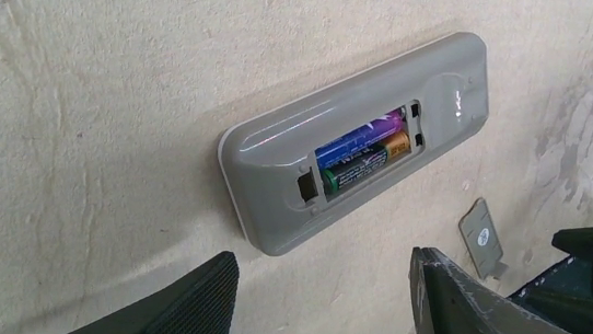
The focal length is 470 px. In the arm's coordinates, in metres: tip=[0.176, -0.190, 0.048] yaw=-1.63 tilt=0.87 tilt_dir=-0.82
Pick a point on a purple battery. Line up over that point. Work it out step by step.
Purple battery: at (384, 126)
Where the gripper would land: (293, 235)
Error right in the image ≈ 0.042 m
Error up in the image ≈ 0.035 m
Image right, in the arm's axes = (cos(yaw), sin(yaw)) = (cos(-1.63), sin(-1.63)) = (-0.059, -0.998)
Image up, in the arm's axes = (-sin(yaw), cos(yaw)) = (0.998, -0.059)
Move = error right × image right + error up × image up = 0.042 × (-0.059, -0.998) + 0.035 × (0.998, -0.059) = (0.032, -0.044) m
New position = tip + move = (0.176, -0.190) + (0.032, -0.044) = (0.208, -0.234) m
Distance to move = √(0.032² + (-0.044)²) = 0.054 m
Lined up to begin with (within 0.02 m)? 0.054 ≥ 0.02, so no
